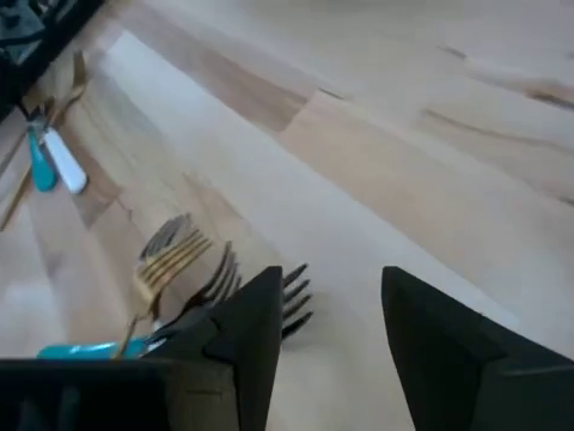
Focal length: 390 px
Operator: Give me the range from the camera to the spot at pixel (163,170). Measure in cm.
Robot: 26.2
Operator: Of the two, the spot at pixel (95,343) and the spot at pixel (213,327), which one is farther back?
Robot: spot at pixel (95,343)
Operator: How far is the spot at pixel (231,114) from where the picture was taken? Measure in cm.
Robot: 25.1
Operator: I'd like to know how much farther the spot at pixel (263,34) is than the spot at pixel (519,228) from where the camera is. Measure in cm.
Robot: 13.3
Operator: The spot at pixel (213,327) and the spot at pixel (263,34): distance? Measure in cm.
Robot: 24.8
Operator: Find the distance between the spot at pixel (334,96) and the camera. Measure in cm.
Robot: 21.2
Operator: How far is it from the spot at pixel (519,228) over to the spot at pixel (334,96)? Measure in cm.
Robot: 11.7
